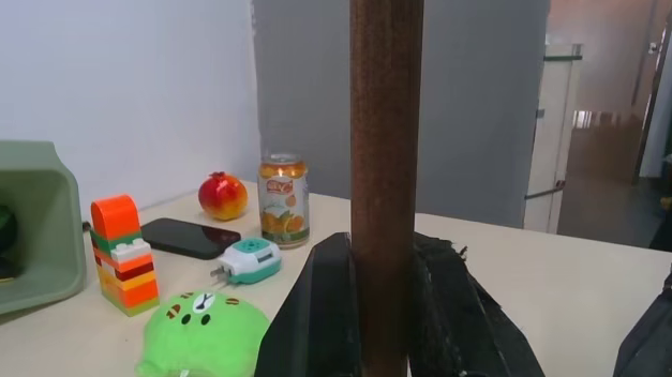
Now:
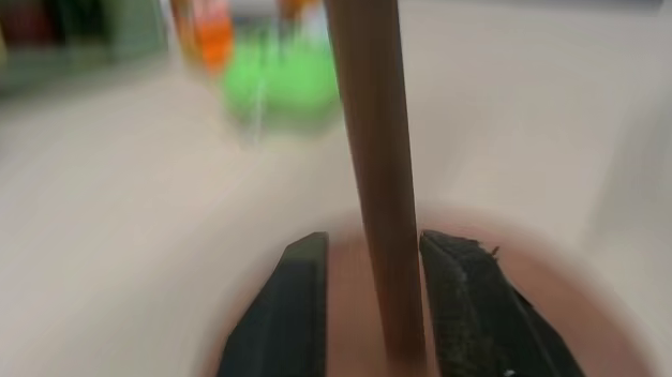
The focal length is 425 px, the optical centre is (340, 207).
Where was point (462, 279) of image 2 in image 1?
on the gripper
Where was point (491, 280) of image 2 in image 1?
on the gripper
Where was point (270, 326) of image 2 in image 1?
on the gripper
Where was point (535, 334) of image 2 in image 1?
on the gripper
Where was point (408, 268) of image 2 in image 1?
on the gripper
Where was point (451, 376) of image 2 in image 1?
on the gripper
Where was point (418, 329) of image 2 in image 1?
on the gripper
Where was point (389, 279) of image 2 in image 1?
on the gripper
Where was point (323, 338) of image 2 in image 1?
on the gripper
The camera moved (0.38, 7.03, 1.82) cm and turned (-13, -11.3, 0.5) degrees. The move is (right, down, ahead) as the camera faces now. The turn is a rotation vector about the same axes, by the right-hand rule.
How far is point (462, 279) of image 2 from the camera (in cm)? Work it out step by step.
In image 1: it moves with the camera, so can't triangulate
Depth by eye ≈ 7.3 cm
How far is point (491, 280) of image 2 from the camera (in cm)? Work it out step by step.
In image 1: it moves with the camera, so can't triangulate
Depth by eye ≈ 7.3 cm
